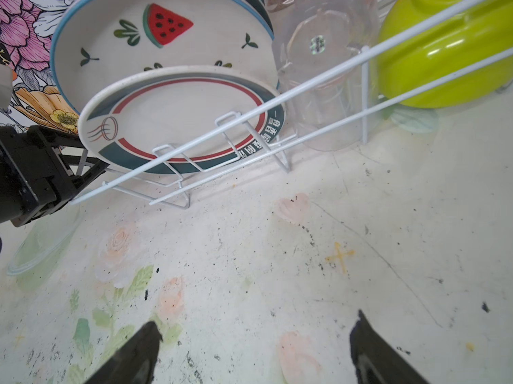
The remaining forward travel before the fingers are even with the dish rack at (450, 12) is 8.0 cm.
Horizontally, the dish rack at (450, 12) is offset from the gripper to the right.
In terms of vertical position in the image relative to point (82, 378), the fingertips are further up.
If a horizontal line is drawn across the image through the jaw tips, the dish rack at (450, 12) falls above it.
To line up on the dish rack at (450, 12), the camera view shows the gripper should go up.
